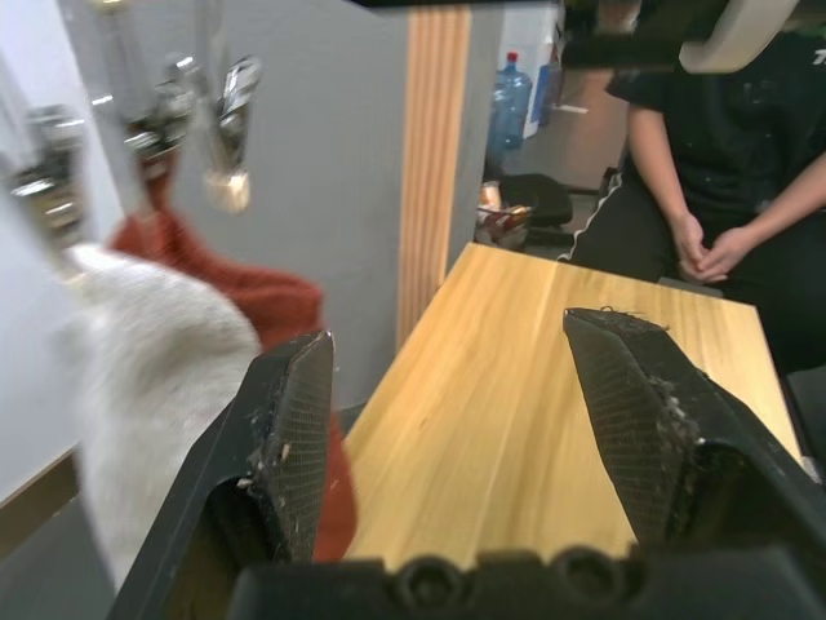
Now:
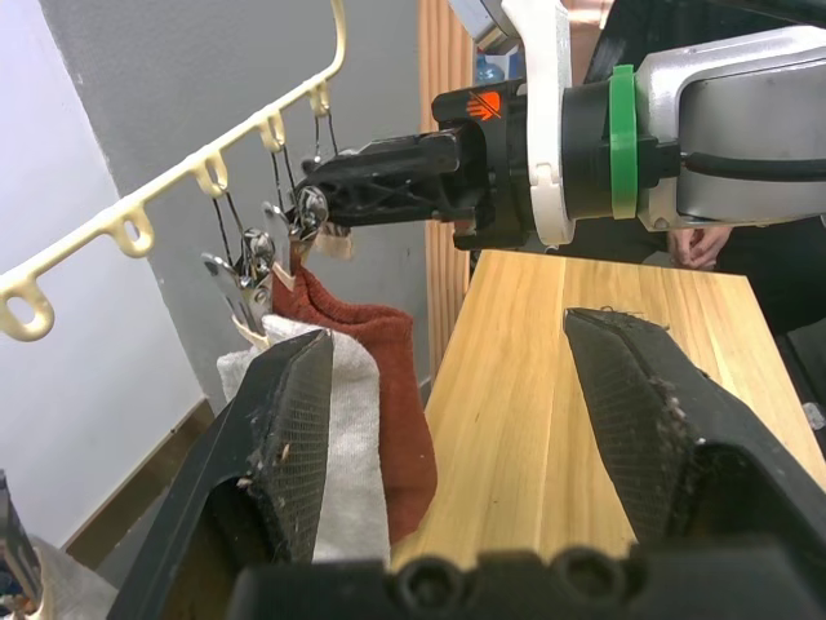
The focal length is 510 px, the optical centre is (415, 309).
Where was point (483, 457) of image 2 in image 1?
[419, 471]
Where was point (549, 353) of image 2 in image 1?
[519, 361]
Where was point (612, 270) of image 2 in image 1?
[606, 282]
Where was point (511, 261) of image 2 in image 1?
[497, 259]
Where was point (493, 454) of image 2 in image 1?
[432, 468]
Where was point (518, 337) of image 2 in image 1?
[488, 340]
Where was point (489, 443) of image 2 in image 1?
[430, 455]
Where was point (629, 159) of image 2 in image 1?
moved
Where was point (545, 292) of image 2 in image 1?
[528, 296]
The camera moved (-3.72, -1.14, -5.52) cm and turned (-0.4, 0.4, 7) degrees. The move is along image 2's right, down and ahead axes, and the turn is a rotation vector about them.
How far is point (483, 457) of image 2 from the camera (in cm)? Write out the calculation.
Match in image 1: (419, 471)
Lens distortion: small
Corrected for the turn = (419, 471) rotated by (0.4, -0.4, -7) degrees = (435, 466)
Disparity in x = 435 - 483 = -48 px
Pixels from centre = 435 - 415 = 20 px
Depth = (focal length * move right - pixels from centre * move ahead) / disparity = (510 * (-3.72) - 20 * (-5.52)) / (-48) = (-1897.2 - (-110.4)) / (-48) = -1786.8 / (-48) = 37.2 cm
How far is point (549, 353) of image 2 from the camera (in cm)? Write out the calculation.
Match in image 1: (519, 361)
Lens distortion: small
Corrected for the turn = (519, 361) rotated by (0.4, -0.4, -7) degrees = (521, 345)
Disparity in x = 521 - 549 = -28 px
Pixels from centre = 521 - 415 = 106 px
Depth = (focal length * move right - pixels from centre * move ahead) / disparity = (510 * (-3.72) - 106 * (-5.52)) / (-28) = (-1897.2 - (-585.12)) / (-28) = -1312.08 / (-28) = 46.9 cm
